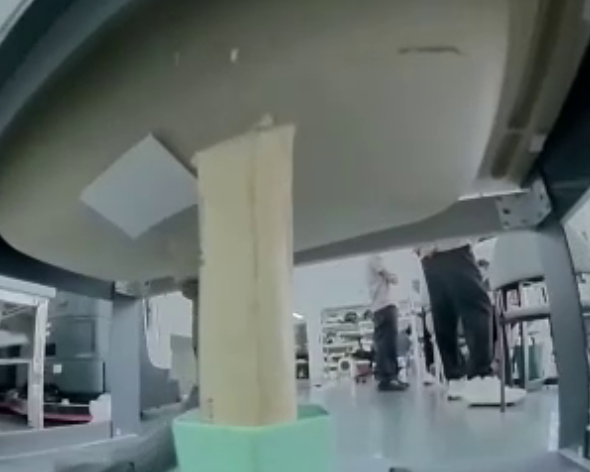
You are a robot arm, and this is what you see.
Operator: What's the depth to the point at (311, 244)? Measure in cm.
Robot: 28.8 cm
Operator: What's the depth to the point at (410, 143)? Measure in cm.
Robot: 18.3 cm
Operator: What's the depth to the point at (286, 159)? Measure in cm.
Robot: 11.9 cm
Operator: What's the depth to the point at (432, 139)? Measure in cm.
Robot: 18.1 cm
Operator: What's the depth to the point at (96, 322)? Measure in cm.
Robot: 103.9 cm
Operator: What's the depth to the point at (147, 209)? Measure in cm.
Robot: 19.9 cm
